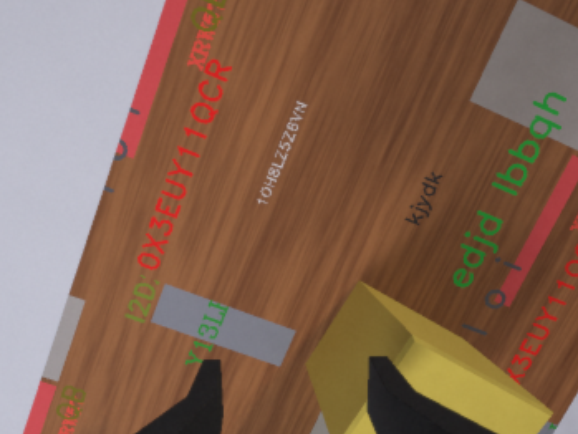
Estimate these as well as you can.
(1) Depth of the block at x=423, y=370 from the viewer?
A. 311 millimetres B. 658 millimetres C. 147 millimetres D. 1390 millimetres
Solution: C. 147 millimetres
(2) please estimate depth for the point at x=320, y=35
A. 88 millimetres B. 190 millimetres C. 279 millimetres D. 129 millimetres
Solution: B. 190 millimetres
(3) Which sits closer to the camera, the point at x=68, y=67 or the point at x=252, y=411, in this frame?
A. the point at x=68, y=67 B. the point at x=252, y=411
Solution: A. the point at x=68, y=67
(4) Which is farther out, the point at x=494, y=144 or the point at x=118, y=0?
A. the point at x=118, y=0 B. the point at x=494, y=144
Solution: B. the point at x=494, y=144
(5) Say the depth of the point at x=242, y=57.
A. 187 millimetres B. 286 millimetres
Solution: A. 187 millimetres
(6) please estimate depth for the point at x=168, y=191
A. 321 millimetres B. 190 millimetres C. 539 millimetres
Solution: B. 190 millimetres
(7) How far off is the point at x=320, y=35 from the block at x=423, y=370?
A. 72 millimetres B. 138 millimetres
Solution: B. 138 millimetres
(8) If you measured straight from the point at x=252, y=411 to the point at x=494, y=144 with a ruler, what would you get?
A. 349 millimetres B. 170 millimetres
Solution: B. 170 millimetres
